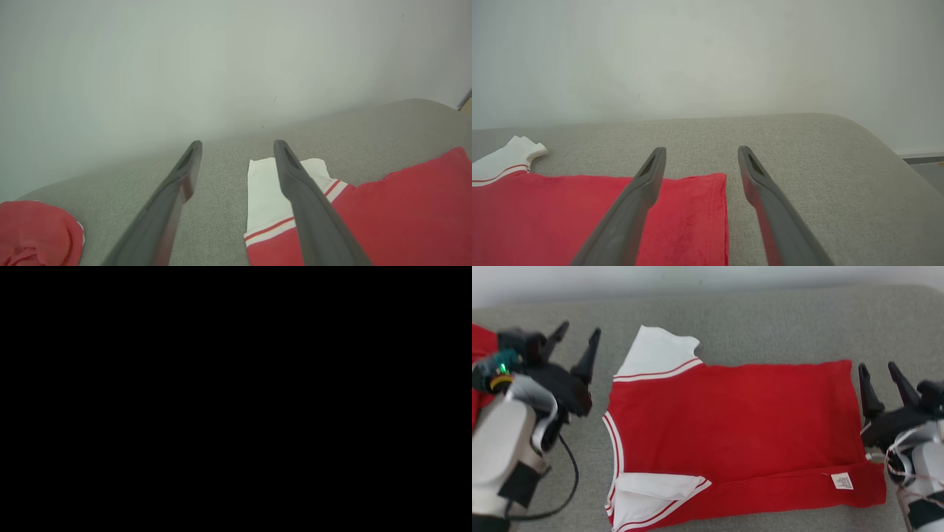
(1) Please report the distance between the lens and the hem at pixel x=722, y=207. [mm]
Solution: Estimated at 195 millimeters.
(2) As seen in the photo, which lies farther from the camera: point x=508, y=113 or the pale wall at pixel x=708, y=55?
Solution: I think point x=508, y=113.
(3) Check: point x=712, y=75 nearer than 240 millimeters to camera?
Solution: No
